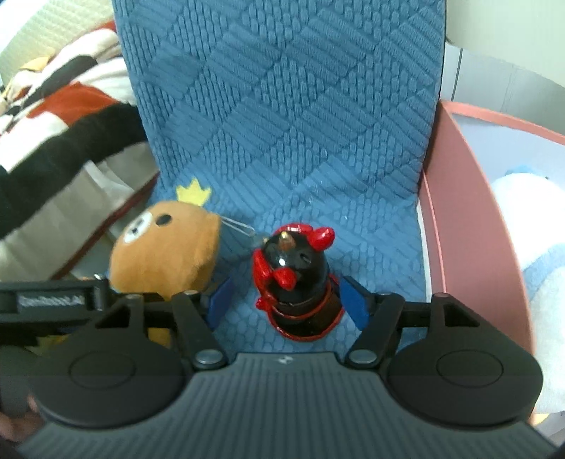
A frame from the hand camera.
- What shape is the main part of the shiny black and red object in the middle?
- It's rounded, roughly like a ball.
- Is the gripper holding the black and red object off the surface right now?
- No, it's resting on the blue quilted fabric.
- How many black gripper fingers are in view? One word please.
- Two
- Please compute the straight-line distance between the spot at x=283, y=106 and point x=506, y=163. (Unit: inches)
- 11.0 inches
